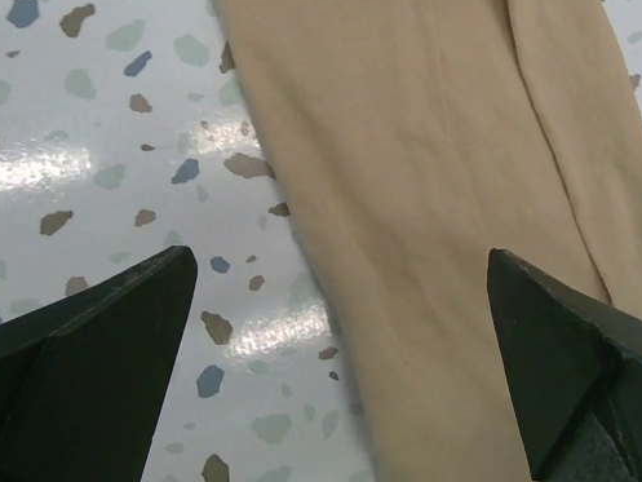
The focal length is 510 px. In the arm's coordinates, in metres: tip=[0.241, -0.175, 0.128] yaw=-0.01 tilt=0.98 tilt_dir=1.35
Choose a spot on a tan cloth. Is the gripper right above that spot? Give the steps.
Tan cloth: at (438, 88)
Going straight down, the gripper lands at: (279, 246)
Gap right in the picture: about 0.089 m
Gap up in the picture: about 0.090 m
Picture right, in the arm's axes = (cos(yaw), sin(yaw)) = (cos(-0.01), sin(-0.01)) = (1.000, -0.010)
Picture up, in the arm's axes = (-sin(yaw), cos(yaw)) = (0.010, 1.000)
Move = gap right * picture right + gap up * picture up = 0.089 * (1.000, -0.010) + 0.090 * (0.010, 1.000) = (0.090, 0.089) m
Target = tip + move = (0.241, -0.175) + (0.090, 0.089) = (0.331, -0.086) m
Length of the move = sqrt(0.090^2 + 0.089^2) = 0.127 m
Lined up (within 0.02 m)? 0.127 >= 0.02, so no
